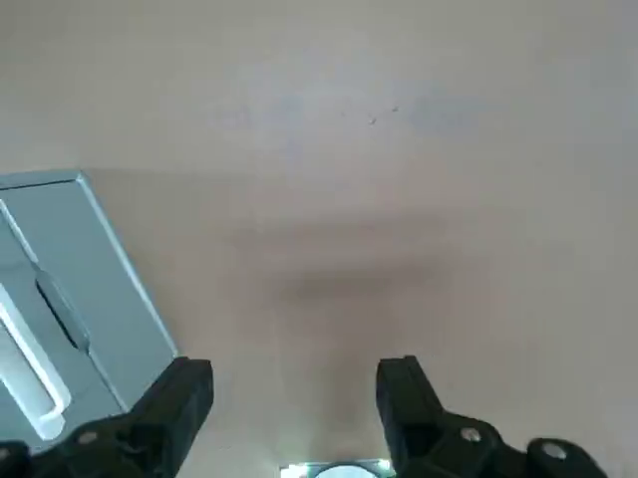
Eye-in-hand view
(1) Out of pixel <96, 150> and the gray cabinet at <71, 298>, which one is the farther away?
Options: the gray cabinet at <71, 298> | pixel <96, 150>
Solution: pixel <96, 150>
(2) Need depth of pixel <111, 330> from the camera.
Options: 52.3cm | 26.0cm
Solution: 52.3cm
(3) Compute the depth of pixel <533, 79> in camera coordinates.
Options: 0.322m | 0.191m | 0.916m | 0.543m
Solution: 0.543m
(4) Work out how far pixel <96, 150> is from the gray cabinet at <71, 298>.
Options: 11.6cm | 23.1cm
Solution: 23.1cm
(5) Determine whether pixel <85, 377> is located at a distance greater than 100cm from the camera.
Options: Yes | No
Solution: No
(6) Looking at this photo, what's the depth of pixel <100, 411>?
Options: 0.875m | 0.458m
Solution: 0.458m
